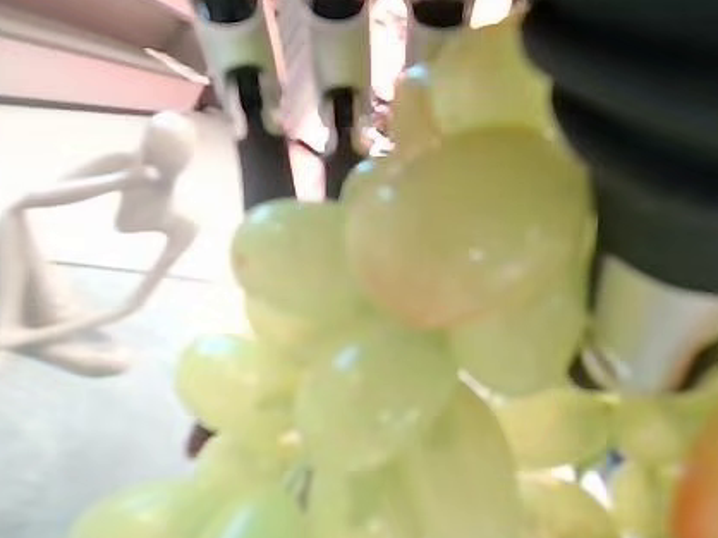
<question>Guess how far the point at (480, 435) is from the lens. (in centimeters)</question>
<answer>8.0</answer>
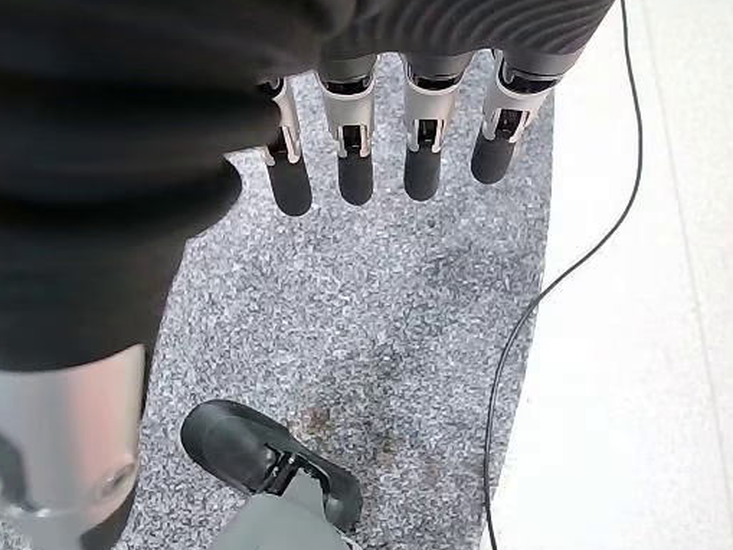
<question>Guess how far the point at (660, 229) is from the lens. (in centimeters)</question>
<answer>62.6</answer>
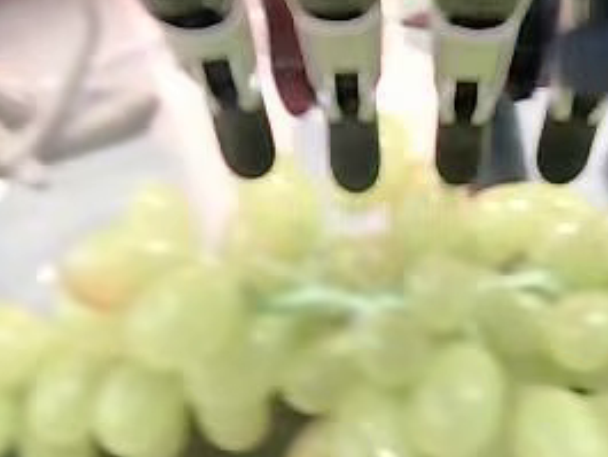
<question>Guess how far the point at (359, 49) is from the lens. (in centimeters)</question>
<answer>13.1</answer>
